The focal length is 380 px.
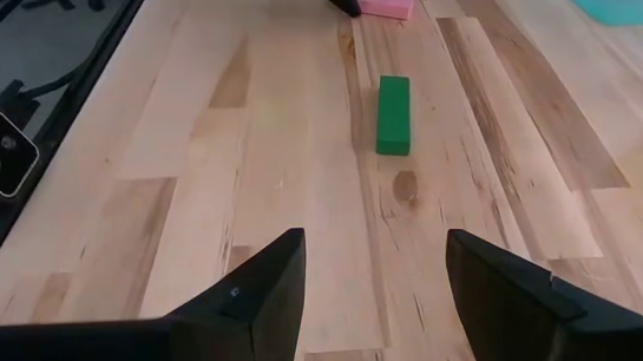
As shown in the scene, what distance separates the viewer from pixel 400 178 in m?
0.26

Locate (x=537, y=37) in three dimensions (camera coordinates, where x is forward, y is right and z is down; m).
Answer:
(0.360, 0.213, -0.141)

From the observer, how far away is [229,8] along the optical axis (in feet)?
1.38

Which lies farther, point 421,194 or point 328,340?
point 421,194

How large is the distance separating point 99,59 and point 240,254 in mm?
260

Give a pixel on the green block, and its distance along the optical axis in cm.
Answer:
(392, 112), 28.1 cm

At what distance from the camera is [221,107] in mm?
315

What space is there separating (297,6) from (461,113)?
0.23 metres

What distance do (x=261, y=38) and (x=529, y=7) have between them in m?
0.29

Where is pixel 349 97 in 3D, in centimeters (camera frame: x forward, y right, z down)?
(31.6, 2.4, -6.9)

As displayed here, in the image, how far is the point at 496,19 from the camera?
384 mm

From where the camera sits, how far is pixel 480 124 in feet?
0.94

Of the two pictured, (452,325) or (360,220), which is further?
(360,220)

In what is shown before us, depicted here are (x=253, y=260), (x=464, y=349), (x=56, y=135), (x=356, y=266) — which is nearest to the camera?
(x=253, y=260)

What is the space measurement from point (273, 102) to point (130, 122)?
0.11 meters

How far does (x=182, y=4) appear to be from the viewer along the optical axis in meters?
0.43

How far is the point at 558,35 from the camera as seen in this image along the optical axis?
36.0 cm

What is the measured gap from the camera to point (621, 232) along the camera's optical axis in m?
0.22
